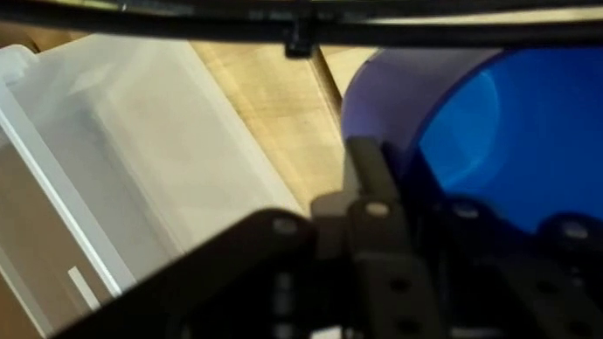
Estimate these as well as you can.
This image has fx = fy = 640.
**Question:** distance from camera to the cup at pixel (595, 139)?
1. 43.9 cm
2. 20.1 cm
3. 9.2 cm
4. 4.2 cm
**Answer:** 2. 20.1 cm

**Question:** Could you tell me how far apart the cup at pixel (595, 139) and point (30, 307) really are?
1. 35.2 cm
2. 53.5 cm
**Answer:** 2. 53.5 cm

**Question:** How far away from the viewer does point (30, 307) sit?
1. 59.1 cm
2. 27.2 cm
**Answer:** 1. 59.1 cm

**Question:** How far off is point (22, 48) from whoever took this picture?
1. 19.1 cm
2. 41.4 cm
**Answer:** 2. 41.4 cm

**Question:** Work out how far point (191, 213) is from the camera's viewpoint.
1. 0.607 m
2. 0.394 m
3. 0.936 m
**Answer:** 1. 0.607 m

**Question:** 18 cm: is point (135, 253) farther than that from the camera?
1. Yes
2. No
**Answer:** 1. Yes

